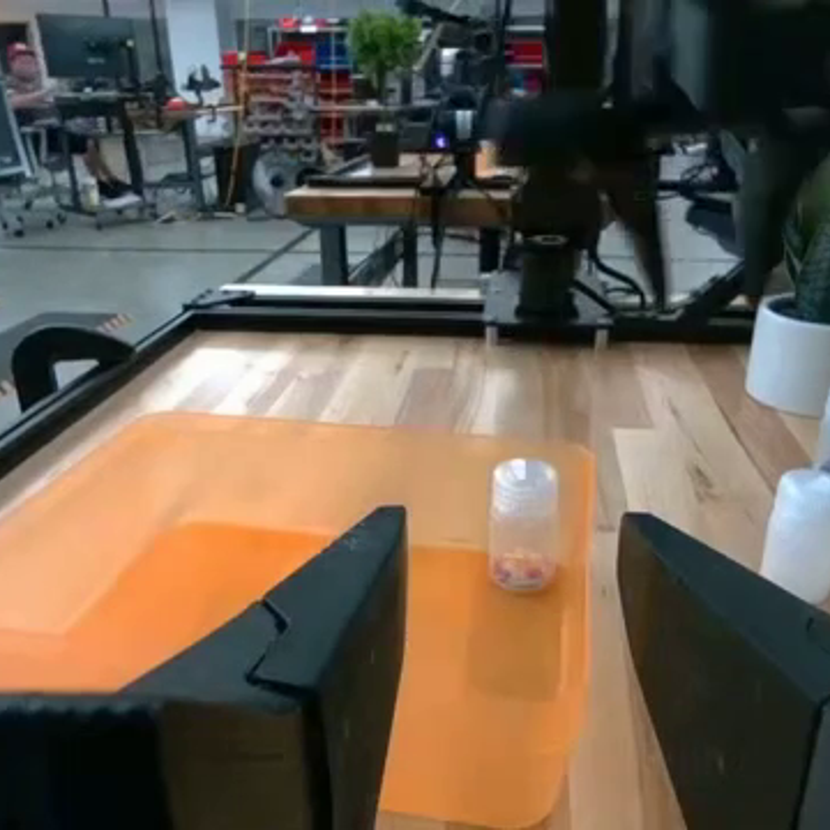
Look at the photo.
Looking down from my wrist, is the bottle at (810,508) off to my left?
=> no
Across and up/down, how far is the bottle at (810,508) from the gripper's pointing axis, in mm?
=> right by 158 mm, down by 104 mm
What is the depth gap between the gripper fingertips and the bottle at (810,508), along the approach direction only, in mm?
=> 223 mm
